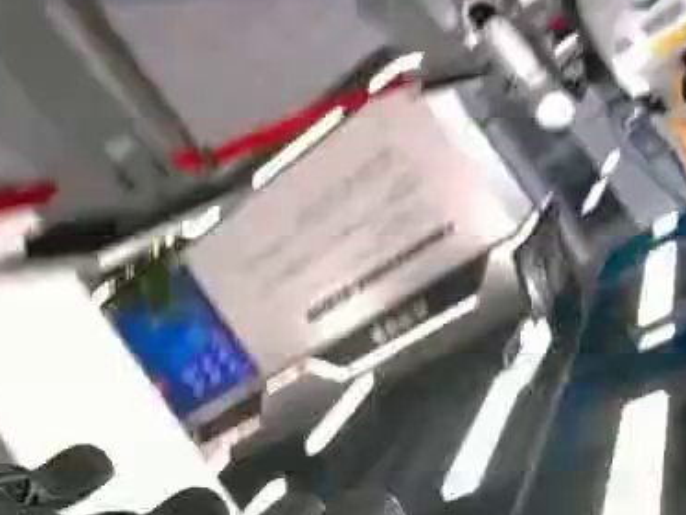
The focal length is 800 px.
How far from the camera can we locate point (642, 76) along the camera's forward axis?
6.018 ft

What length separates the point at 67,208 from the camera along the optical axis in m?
1.374

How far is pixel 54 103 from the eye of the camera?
130.6cm

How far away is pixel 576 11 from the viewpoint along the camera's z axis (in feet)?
6.135

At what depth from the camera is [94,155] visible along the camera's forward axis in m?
1.307

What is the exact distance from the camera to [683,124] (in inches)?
70.71

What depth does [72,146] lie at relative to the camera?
1.301m

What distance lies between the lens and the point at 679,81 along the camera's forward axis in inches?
71.81

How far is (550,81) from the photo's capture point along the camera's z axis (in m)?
1.949
